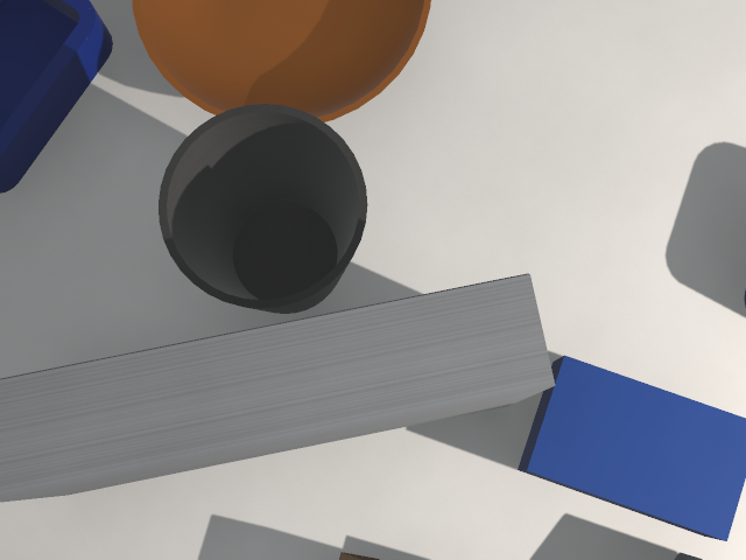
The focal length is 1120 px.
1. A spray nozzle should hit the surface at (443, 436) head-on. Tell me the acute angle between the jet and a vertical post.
Approx. 0 degrees
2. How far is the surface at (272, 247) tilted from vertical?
Approx. 90 degrees
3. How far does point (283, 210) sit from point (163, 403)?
Approx. 0.158m
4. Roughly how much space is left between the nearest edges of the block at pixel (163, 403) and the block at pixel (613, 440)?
Approx. 0.012m
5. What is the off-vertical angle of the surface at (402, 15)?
Approx. 44 degrees
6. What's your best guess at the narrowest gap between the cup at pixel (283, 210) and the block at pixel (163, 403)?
Approx. 0.010m
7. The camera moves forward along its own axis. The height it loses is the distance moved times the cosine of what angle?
Approx. 9 degrees
